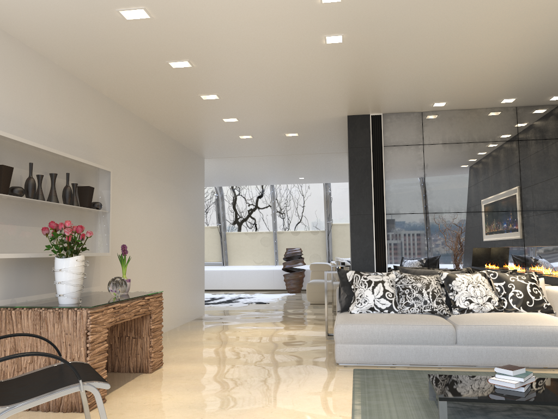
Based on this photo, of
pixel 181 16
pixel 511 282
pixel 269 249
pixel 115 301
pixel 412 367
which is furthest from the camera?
pixel 269 249

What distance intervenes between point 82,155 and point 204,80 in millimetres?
1452

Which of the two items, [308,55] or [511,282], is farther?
[511,282]

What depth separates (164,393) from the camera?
3.93 m

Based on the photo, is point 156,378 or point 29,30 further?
point 156,378

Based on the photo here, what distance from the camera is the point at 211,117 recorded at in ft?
20.8

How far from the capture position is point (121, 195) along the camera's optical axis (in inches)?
225

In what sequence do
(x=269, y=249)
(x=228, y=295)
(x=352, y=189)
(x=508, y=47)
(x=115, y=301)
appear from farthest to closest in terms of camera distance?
1. (x=269, y=249)
2. (x=228, y=295)
3. (x=352, y=189)
4. (x=508, y=47)
5. (x=115, y=301)

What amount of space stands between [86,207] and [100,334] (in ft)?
4.78

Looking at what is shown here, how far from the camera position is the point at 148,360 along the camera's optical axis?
4597 mm

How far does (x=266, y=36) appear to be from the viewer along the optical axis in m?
3.99

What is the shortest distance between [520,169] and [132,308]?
481cm

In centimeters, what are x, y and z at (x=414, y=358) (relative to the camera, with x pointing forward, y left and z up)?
(464, -130, -143)

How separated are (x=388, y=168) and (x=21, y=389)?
4.77 metres

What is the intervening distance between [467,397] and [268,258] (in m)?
11.5

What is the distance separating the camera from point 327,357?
17.0 feet

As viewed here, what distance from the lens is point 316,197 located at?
13.9 metres

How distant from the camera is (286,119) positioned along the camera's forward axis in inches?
255

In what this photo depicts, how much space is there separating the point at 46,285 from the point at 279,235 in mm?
10203

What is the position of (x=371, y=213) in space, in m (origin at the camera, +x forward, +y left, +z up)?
(6.19, -1.19, -0.05)

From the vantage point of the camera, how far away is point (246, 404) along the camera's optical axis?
3.62 m

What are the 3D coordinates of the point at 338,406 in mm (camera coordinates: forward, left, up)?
(3537, -437, -1442)
